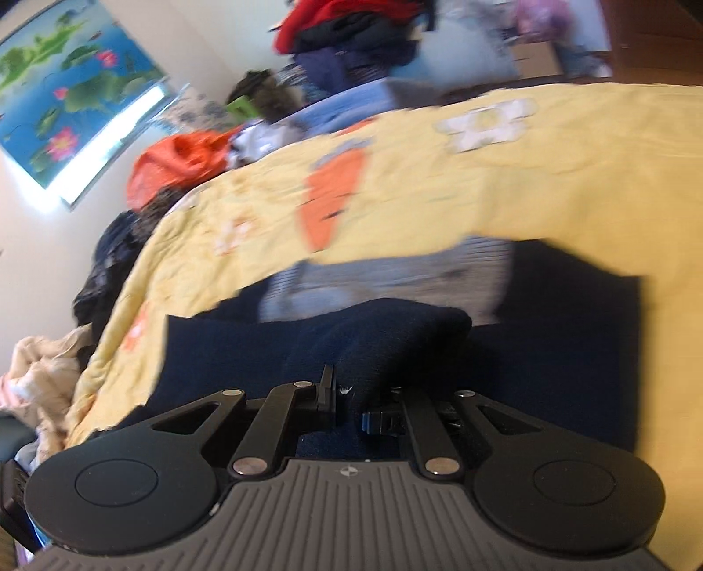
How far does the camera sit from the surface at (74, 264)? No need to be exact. 58 in.
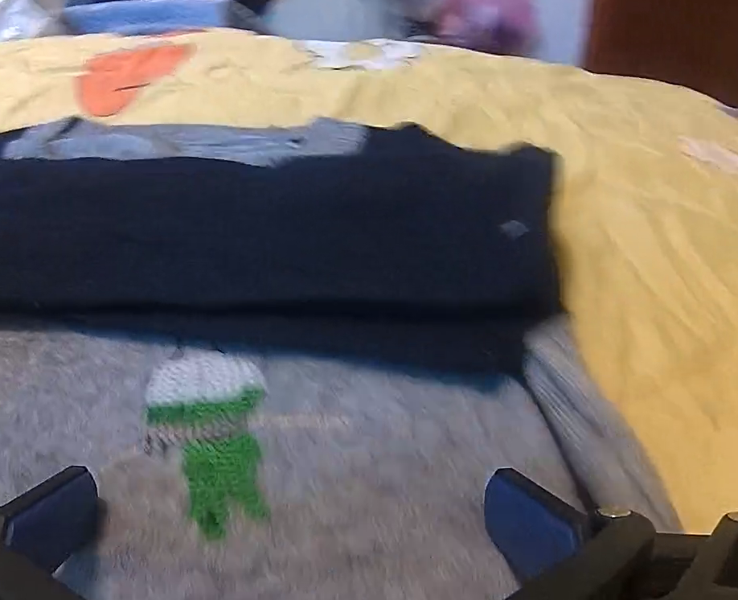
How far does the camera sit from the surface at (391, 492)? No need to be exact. 6 in.
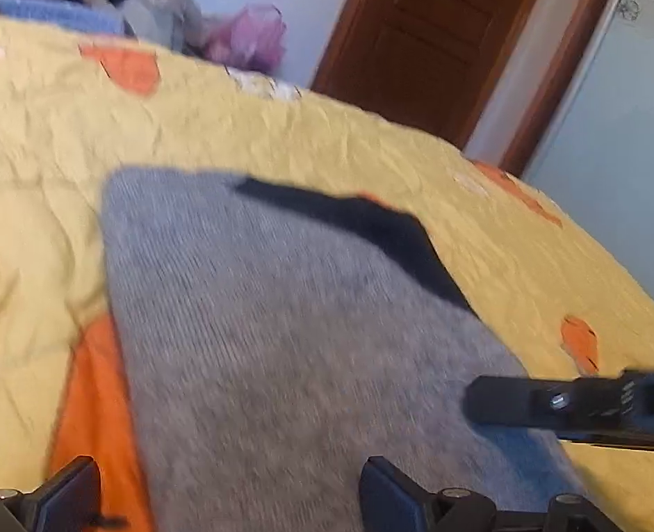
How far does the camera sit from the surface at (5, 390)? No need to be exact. 6 in.
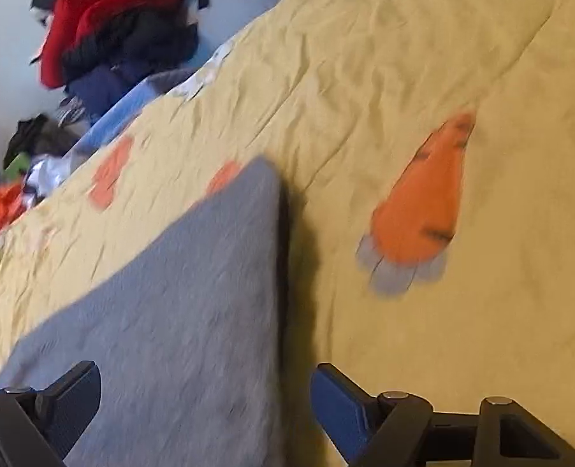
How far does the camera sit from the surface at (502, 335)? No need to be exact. 6 in.
